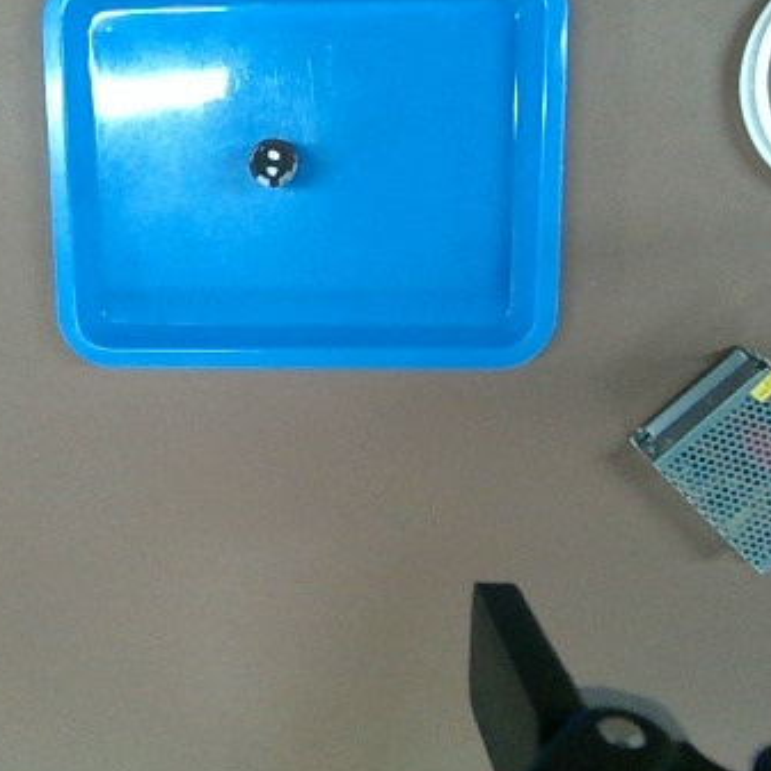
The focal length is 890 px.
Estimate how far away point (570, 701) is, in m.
0.116
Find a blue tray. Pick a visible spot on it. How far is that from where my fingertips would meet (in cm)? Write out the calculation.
Where the fingertips would meet: pixel (210, 631), depth ≈ 16.4 cm
Blue tray: pixel (403, 74), depth ≈ 59.0 cm
Ahead = object depth - fingertip depth = 59.0 - 16.4 = 42.6 cm
Right of the fingertips ≈ 10.2 cm
Down from the fingertips ≈ -21.0 cm
Total distance = √(ahead² + right² + down²) = √(42.6² + 10.2² + (-21.0)²) = 48.6 cm
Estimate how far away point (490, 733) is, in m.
0.137
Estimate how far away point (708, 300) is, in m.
0.602
